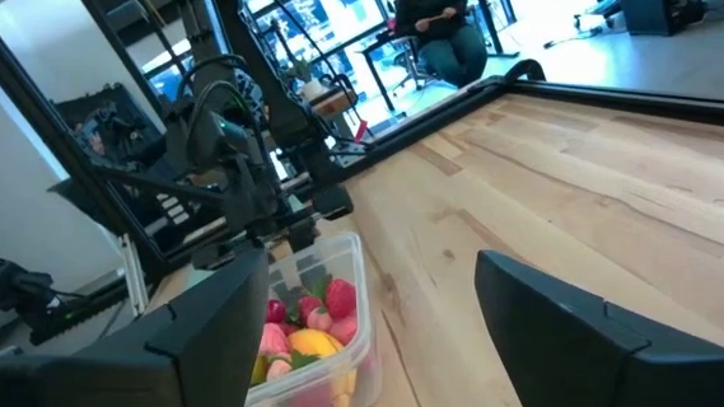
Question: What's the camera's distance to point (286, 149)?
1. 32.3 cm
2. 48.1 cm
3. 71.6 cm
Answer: 3.

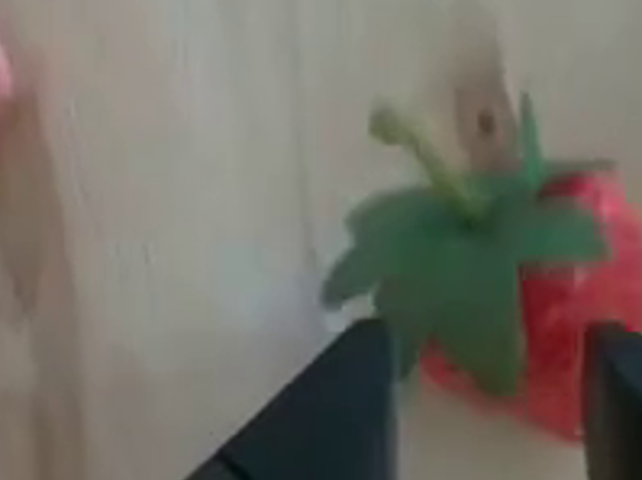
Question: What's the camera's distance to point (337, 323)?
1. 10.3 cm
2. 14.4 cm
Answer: 2.

